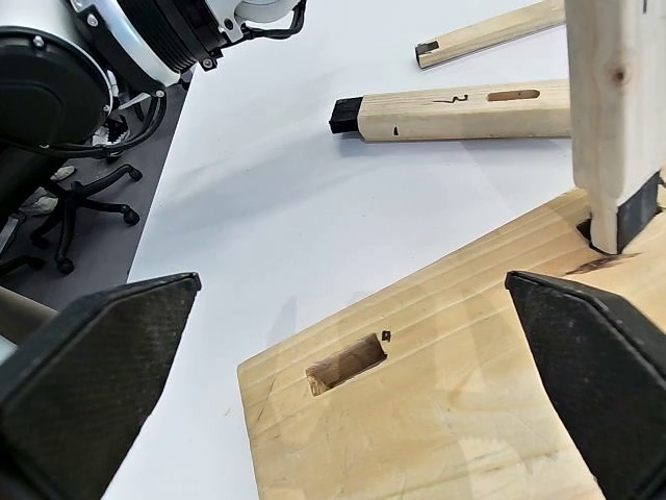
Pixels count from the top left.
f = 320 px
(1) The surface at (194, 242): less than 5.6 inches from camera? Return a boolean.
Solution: false
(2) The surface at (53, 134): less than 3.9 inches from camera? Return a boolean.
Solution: false
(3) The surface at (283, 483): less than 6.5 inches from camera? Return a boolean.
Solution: true
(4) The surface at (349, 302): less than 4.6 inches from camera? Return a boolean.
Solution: false
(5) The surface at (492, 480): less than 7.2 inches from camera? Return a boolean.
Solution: true
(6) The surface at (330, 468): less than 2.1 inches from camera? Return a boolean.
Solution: false
